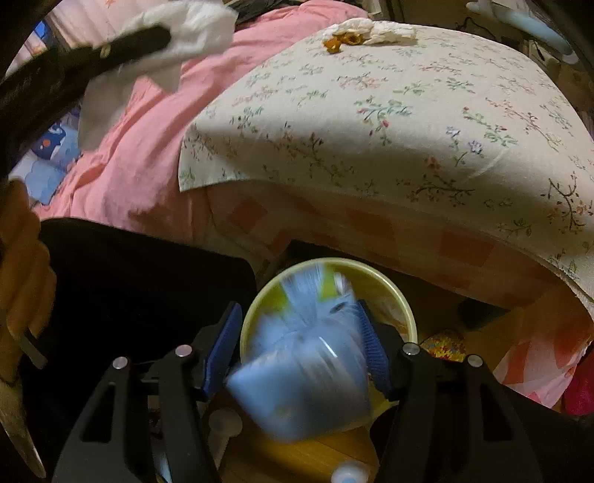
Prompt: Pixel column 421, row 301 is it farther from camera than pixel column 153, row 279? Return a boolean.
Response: true

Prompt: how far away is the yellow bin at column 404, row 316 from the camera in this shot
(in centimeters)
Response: approx. 23.0 centimetres

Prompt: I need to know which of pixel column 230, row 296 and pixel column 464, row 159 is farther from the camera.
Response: pixel column 230, row 296

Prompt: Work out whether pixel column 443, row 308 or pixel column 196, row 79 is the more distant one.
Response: pixel column 443, row 308

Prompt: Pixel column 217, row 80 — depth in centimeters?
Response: approx. 27.5 centimetres

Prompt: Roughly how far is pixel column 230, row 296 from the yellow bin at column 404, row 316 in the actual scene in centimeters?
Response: approx. 24.8 centimetres

